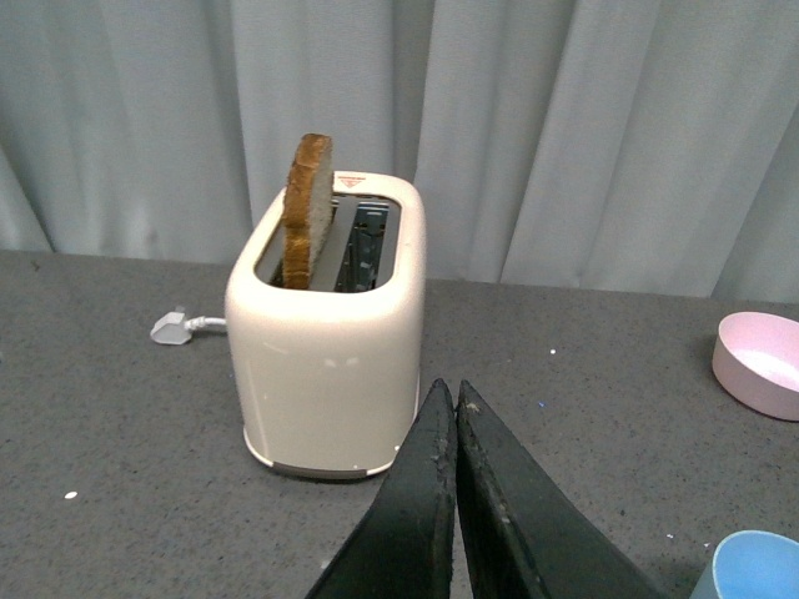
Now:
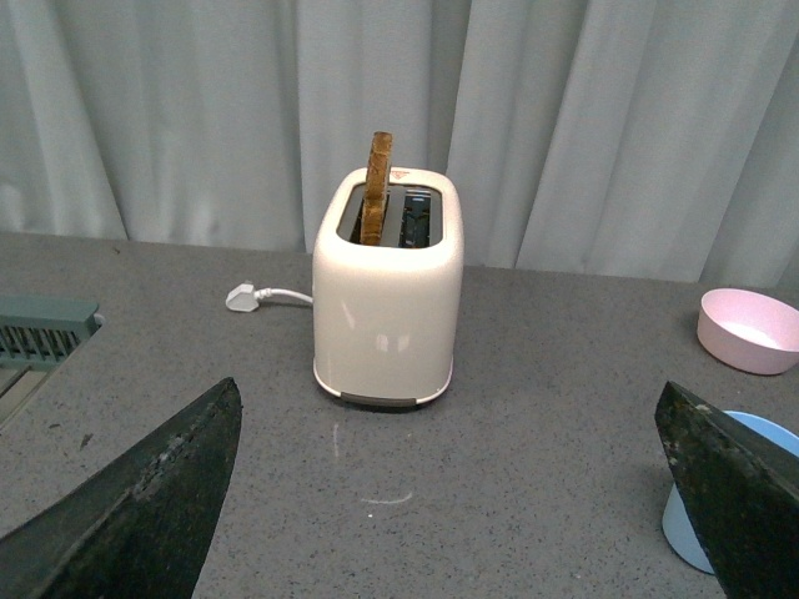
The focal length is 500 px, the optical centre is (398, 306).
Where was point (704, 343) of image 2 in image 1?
[721, 380]
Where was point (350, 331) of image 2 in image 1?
[275, 394]
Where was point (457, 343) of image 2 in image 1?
[426, 383]
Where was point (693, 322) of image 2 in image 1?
[707, 351]
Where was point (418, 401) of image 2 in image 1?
[370, 472]
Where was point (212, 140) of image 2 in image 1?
[138, 137]
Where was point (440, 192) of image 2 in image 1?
[399, 205]
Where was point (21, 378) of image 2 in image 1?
out of view
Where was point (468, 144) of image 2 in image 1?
[441, 140]
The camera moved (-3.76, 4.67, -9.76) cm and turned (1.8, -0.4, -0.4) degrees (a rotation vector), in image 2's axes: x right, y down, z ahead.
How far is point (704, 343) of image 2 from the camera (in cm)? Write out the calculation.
In image 1: (721, 380)
Lens distortion: small
Corrected for the turn = (721, 380) rotated by (-1.8, 0.4, 0.4) degrees = (727, 399)
Shift in y = 399 - 343 = 56 px
Pixels from centre = 399 - 306 = 93 px
Depth = (focal length * move down - pixels from centre * move ahead) / shift = (500 * 4.67 - 93 * (-9.76)) / 56 = (2335 - (-907.68)) / 56 = 3242.68 / 56 = 57.9 cm
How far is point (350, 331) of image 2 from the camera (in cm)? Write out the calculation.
In image 1: (275, 394)
Lens distortion: small
Corrected for the turn = (275, 394) rotated by (-1.8, 0.4, 0.4) degrees = (277, 409)
Shift in y = 409 - 331 = 78 px
Pixels from centre = 409 - 306 = 103 px
Depth = (focal length * move down - pixels from centre * move ahead) / shift = (500 * 4.67 - 103 * (-9.76)) / 78 = (2335 - (-1005.28)) / 78 = 3340.28 / 78 = 42.8 cm
